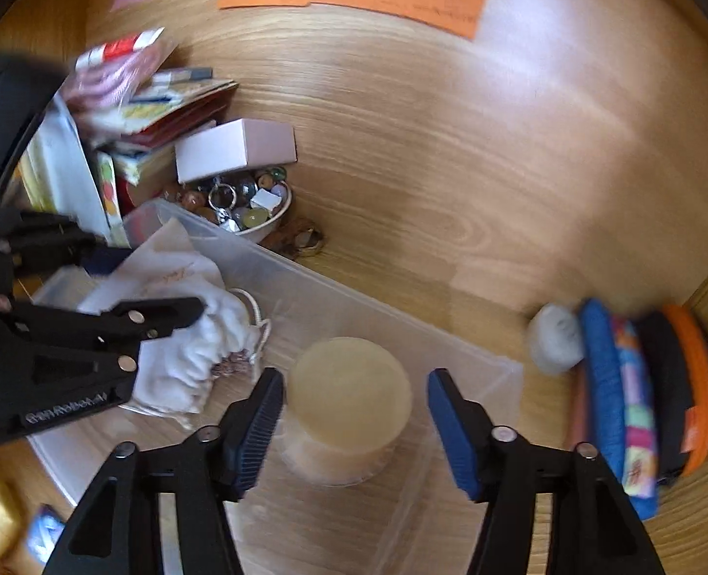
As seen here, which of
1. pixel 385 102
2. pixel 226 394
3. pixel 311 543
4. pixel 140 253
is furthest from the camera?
pixel 385 102

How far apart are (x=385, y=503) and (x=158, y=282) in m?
0.18

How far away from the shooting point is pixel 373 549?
0.12 m

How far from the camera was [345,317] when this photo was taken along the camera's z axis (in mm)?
157

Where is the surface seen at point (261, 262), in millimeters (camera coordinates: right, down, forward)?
(-51, -14, 161)

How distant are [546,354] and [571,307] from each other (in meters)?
0.07

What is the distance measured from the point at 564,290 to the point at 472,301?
9.6 centimetres

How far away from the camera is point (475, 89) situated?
164 millimetres

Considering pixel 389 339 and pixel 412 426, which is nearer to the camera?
pixel 389 339

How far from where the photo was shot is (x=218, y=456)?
65mm

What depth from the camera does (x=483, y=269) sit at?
0.26m

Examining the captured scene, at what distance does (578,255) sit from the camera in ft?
0.70

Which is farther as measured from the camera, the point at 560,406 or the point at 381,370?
the point at 560,406

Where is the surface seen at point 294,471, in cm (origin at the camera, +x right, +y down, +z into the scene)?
(-3.4, 10.5, 14.7)

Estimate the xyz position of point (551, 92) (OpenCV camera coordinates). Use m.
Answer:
(0.136, -0.138, 0.143)

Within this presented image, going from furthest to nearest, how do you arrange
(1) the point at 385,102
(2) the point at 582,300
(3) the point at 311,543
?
1. (2) the point at 582,300
2. (1) the point at 385,102
3. (3) the point at 311,543

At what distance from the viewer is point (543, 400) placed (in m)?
0.21

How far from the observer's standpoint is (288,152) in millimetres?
225

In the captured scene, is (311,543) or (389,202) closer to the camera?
(311,543)

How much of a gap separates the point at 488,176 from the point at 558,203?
0.06 metres

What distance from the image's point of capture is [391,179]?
232 mm

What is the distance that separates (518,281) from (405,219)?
0.12m

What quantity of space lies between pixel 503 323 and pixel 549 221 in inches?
4.17
